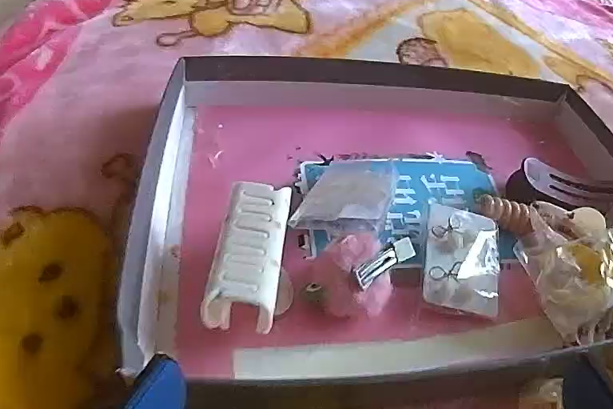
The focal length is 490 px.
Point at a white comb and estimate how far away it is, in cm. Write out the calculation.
Location: (248, 258)
Edge pixels: (215, 253), (280, 262)
Apparent size = sqrt((280 - 215)**2 + (262 - 253)**2) = 66 px
Real size ~ 2.6 cm
Depth = focal length * real size / apparent size = 490 * 2.6 / 66 = 19.3 cm
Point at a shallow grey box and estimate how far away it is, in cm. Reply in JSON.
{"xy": [372, 84], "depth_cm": 33.8}
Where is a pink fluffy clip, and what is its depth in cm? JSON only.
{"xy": [343, 267], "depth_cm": 20.7}
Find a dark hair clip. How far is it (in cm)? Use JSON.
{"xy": [587, 188], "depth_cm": 29.9}
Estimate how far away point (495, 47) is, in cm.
47.8
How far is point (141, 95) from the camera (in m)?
0.32
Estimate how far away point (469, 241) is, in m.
0.25
